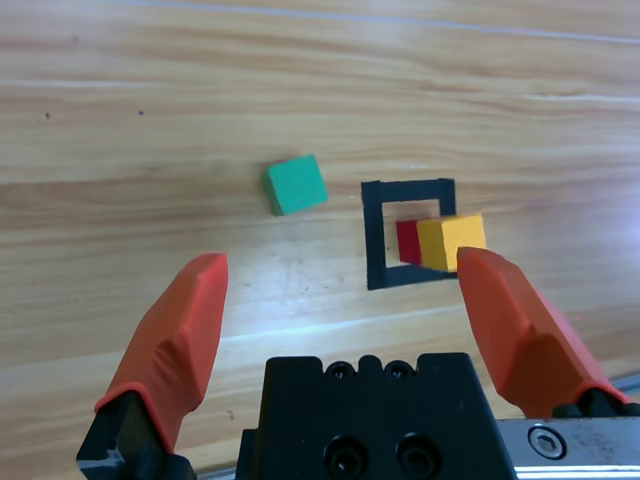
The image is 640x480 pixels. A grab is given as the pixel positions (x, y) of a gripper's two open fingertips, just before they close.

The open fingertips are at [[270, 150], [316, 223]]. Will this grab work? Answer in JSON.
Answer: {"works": true}

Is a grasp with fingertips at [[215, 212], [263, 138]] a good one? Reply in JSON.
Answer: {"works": false, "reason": "slips"}

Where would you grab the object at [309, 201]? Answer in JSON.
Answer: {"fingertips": [[256, 199], [323, 177]]}

